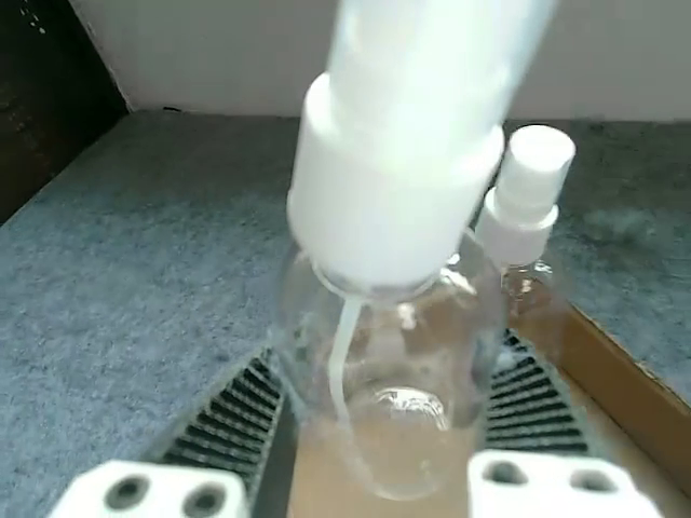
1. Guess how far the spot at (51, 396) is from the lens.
I'd say 0.291 metres.
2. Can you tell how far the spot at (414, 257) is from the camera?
0.080 metres or so.
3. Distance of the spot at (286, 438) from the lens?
Roughly 0.101 metres.
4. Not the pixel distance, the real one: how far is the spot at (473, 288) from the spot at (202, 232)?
About 0.306 metres apart.
